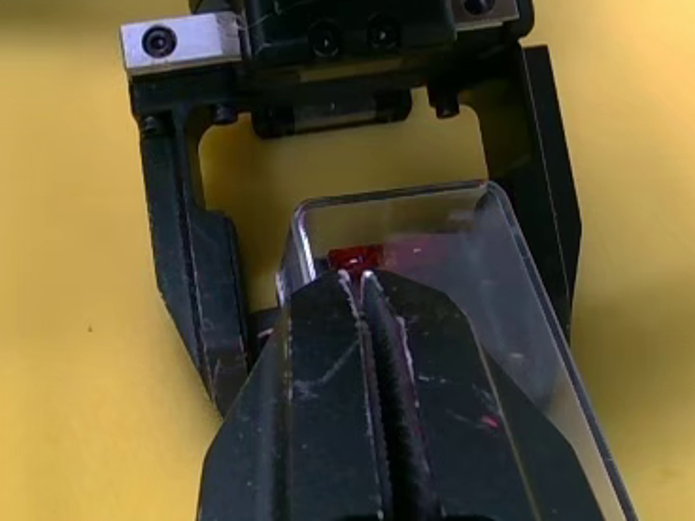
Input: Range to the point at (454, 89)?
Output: 7 in.
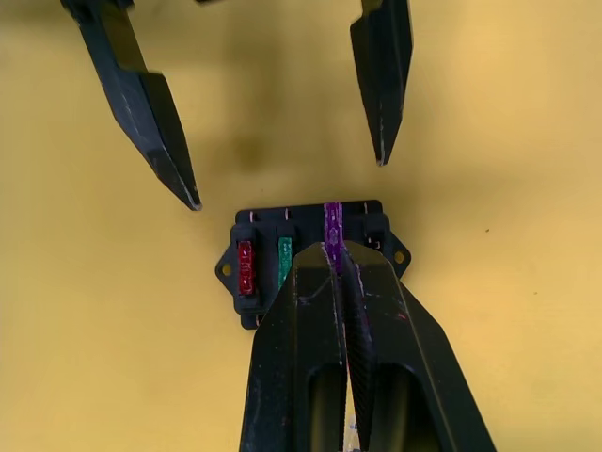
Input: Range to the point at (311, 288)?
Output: 3 in.
